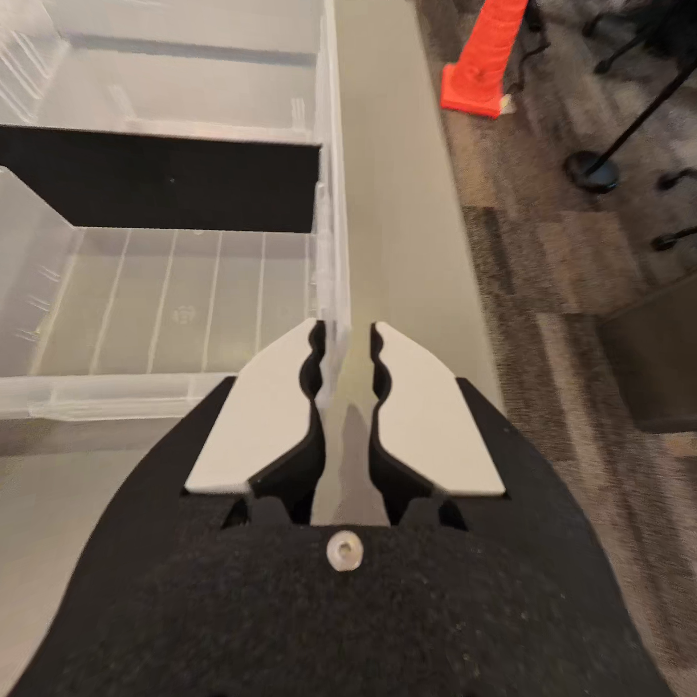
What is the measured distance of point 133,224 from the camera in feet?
0.74

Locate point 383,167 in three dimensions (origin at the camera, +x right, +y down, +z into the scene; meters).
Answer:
(0.035, -0.177, 0.286)

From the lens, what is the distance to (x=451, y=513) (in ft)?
0.20

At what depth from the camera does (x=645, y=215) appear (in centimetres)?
128.8

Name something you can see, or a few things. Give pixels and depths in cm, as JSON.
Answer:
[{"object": "orange cone", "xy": [486, 56], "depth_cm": 127.1}]

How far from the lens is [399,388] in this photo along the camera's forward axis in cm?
8.9

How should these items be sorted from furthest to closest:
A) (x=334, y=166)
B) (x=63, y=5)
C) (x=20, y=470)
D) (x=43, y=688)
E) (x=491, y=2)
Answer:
(x=491, y=2)
(x=63, y=5)
(x=20, y=470)
(x=334, y=166)
(x=43, y=688)

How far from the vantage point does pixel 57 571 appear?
0.505 ft

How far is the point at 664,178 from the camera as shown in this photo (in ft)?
4.37

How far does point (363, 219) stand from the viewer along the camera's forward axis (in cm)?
26.1

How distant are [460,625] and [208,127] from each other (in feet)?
1.25

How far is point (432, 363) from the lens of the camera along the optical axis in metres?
0.10

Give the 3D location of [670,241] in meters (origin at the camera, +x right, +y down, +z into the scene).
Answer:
(1.306, -0.435, 1.187)

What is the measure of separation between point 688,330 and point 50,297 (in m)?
1.28

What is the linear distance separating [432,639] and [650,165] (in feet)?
7.21

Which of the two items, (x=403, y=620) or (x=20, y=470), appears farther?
(x=20, y=470)

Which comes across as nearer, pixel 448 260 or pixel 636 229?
pixel 448 260

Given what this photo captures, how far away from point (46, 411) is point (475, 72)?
6.172ft
